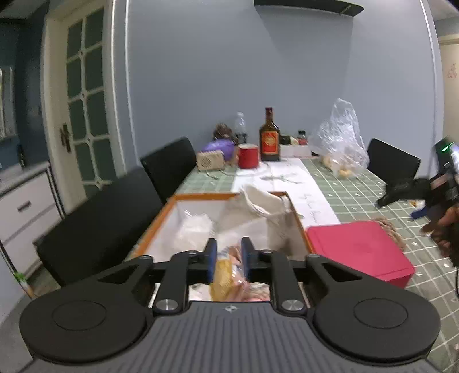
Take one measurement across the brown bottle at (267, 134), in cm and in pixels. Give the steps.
Physical size ≈ 9.0 cm
Edge pixels: (259, 134), (279, 134)
Size in pixels = 279 - 259 = 20 px
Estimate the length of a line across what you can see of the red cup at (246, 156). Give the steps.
Physical size ≈ 8.4 cm
Edge pixels: (238, 156), (258, 156)
Size in pixels = 258 - 238 = 20 px
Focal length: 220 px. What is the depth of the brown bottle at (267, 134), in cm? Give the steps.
Distance from the camera = focal length * physical size / size in pixels = 220 * 9.0 / 20 = 99.0 cm
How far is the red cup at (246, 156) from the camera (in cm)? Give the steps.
Distance from the camera = focal length * physical size / size in pixels = 220 * 8.4 / 20 = 92.4 cm
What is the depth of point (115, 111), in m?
1.11
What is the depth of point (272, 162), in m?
0.96
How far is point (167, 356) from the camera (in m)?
0.04
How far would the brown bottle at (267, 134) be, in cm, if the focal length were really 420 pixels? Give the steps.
Distance from the camera = focal length * physical size / size in pixels = 420 * 9.0 / 20 = 189.0 cm
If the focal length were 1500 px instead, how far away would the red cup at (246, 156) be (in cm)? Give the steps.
Distance from the camera = focal length * physical size / size in pixels = 1500 * 8.4 / 20 = 630.0 cm
